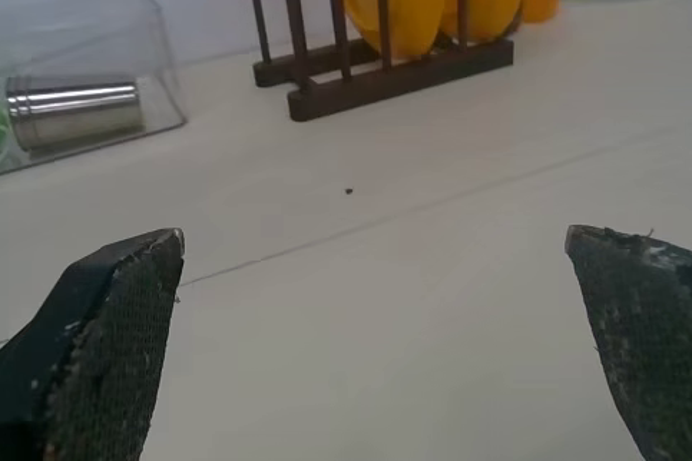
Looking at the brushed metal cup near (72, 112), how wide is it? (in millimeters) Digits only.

54

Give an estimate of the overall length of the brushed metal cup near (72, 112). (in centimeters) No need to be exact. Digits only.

10

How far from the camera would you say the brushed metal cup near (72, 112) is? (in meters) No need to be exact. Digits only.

0.43

